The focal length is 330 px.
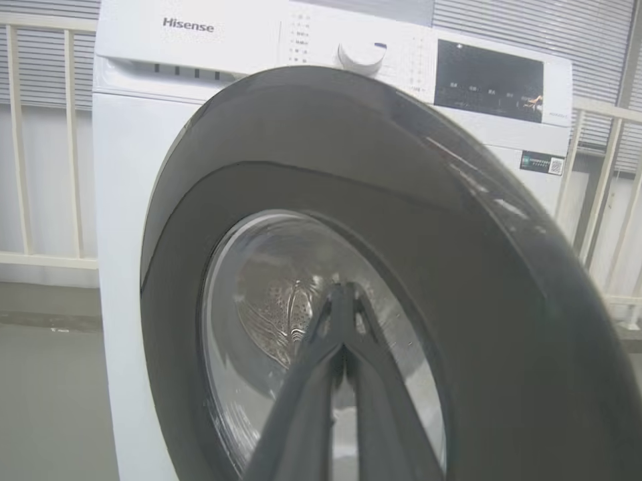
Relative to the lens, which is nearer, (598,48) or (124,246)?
(124,246)

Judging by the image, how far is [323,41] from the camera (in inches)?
14.95

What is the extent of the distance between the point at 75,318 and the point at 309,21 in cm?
123.7

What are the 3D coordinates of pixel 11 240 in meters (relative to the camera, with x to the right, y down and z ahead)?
(-1.068, -0.002, 1.196)

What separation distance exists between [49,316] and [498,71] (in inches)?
56.45

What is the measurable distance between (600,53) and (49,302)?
2.116 m

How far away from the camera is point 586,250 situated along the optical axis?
120.5 cm

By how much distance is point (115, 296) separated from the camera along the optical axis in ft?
1.386

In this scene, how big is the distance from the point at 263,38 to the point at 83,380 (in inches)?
40.02

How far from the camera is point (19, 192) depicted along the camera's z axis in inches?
45.02

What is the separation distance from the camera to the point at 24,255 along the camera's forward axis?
119.2 cm

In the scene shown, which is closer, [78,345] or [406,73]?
[406,73]

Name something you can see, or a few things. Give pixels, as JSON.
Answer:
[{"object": "washing machine door", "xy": [473, 281]}, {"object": "glass window", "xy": [273, 300]}]

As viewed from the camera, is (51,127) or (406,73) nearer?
(406,73)

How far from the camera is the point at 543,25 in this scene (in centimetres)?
100.2

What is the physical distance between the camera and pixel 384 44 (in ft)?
1.222

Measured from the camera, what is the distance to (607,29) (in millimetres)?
1008

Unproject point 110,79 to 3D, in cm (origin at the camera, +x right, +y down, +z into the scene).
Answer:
(-22.8, -17.6, 36.9)
